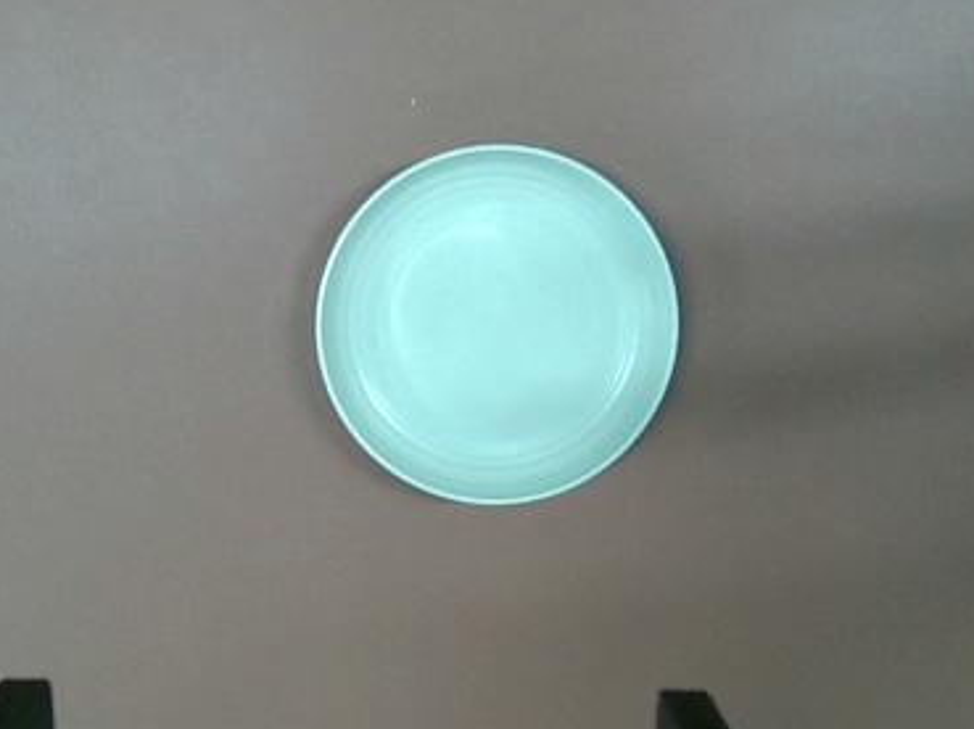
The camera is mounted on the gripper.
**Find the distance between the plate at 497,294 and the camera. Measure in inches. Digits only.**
21.1

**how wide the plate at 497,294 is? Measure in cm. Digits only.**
18.4

